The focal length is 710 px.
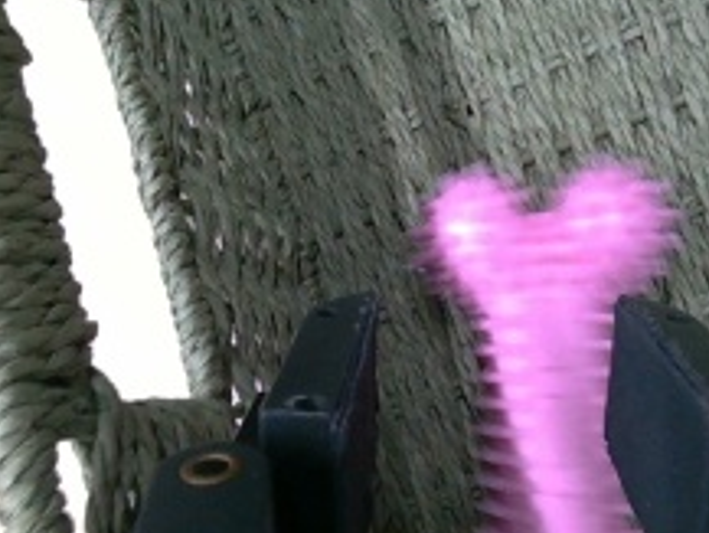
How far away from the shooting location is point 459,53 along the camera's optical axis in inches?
7.50

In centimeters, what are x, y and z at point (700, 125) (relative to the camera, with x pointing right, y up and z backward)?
(8.5, 3.5, -16.9)

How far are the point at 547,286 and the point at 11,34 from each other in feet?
0.341

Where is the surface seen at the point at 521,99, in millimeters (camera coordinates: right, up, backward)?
(44, 44, -185)

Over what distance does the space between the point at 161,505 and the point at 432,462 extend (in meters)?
0.128

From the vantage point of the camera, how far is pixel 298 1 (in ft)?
0.685

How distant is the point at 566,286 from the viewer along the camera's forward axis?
0.146m

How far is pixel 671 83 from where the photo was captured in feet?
0.569

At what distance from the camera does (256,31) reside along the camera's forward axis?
211 mm

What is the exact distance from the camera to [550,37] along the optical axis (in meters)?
0.184

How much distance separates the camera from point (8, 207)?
93 millimetres

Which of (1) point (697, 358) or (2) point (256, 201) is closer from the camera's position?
(1) point (697, 358)

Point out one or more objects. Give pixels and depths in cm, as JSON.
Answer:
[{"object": "pink bone-shaped toy", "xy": [550, 446], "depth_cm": 13.9}]

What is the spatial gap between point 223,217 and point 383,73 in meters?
0.070

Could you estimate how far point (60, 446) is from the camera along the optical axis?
8.4cm

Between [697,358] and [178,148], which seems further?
[178,148]

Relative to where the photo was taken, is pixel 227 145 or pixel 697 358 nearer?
pixel 697 358

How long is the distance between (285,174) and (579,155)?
8.0 centimetres
